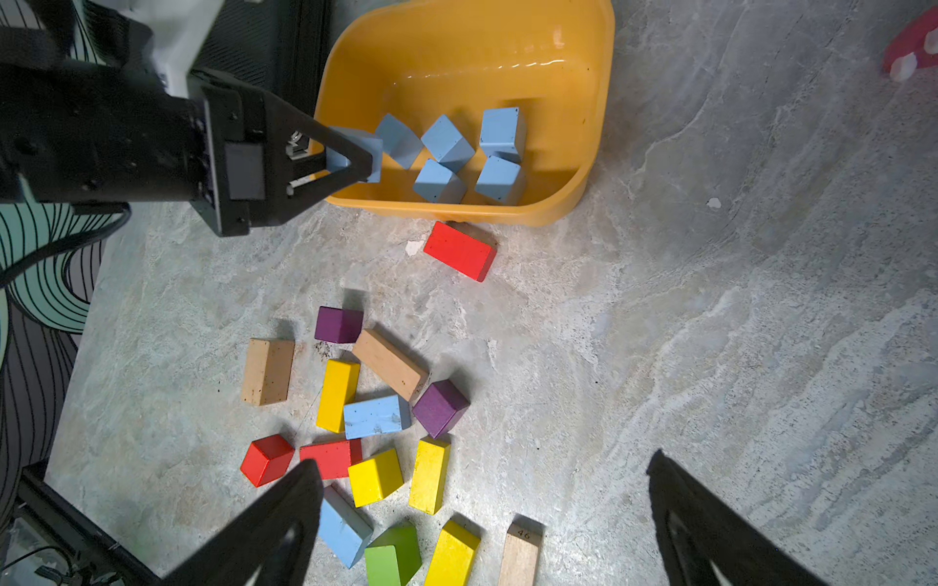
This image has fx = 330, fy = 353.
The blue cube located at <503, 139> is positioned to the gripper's right.
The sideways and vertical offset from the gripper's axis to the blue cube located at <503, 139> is 2 cm right and 7 cm up.
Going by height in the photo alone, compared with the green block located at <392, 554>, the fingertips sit higher.
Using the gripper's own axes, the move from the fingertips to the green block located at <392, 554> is 7 cm left, 20 cm down and 8 cm forward.
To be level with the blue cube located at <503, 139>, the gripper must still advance 23 cm.
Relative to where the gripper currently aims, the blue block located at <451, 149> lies 2 cm left and 6 cm up.
